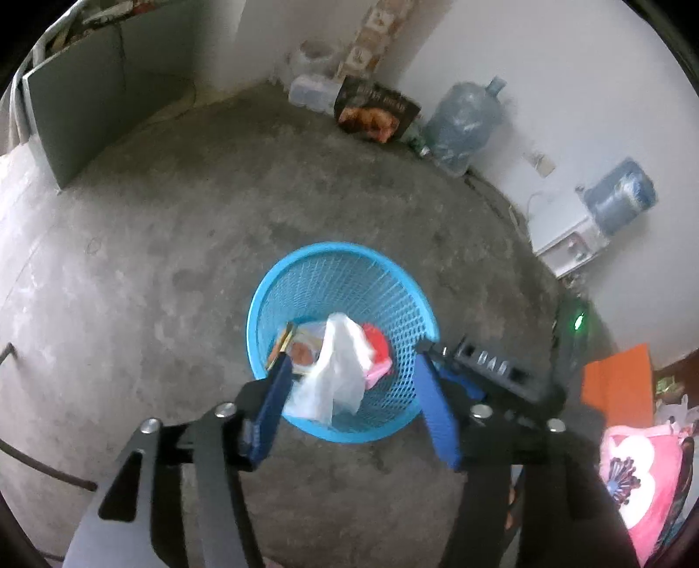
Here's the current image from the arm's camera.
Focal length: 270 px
Determine whether the spot at pixel (204, 409) is positioned farther from the camera than the spot at pixel (395, 64). Reply YES or NO.
NO.
Which of the spot at pixel (204, 285) and the spot at pixel (516, 308) is the camera farther from?
spot at pixel (516, 308)
depth from camera for the spot at pixel (219, 187)
[cm] Number only.
57.6
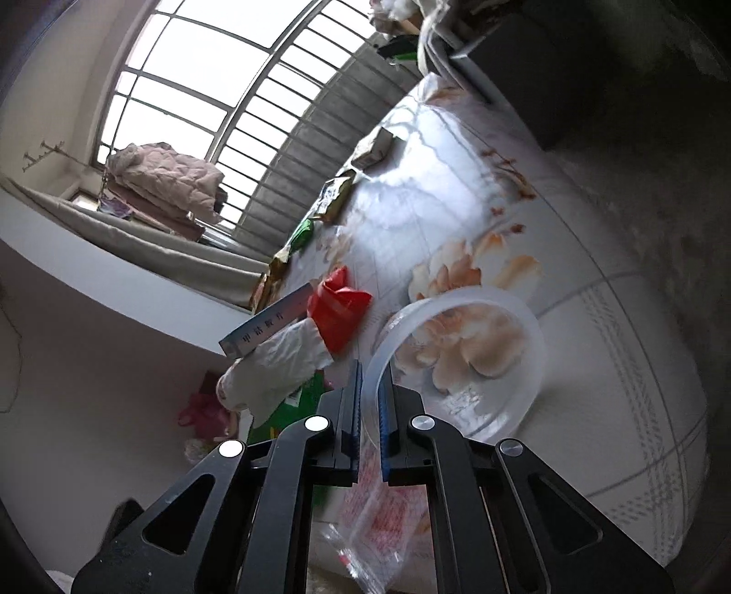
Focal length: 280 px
Determine whether the spot at pixel (321, 122) is positioned farther from the camera than the spot at pixel (145, 220). Reply YES or NO.
YES.
Which of the spot at pixel (286, 201) and the spot at pixel (353, 79) is the camera farther from?
spot at pixel (286, 201)
depth from camera for the spot at pixel (295, 210)
[cm] Number only.
226.7
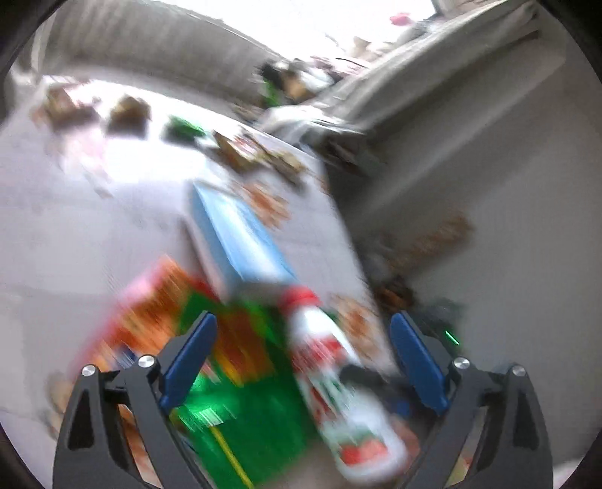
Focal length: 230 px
Determine whether the spot at pixel (313, 167) is positioned farther from the camera than the spot at pixel (444, 284). Reply YES or NO.
NO.
Which of the spot at pixel (389, 118) and the spot at pixel (382, 146) is the camera farther from?
spot at pixel (382, 146)
depth from camera for the spot at pixel (216, 217)
[cm] Number only.
20.4
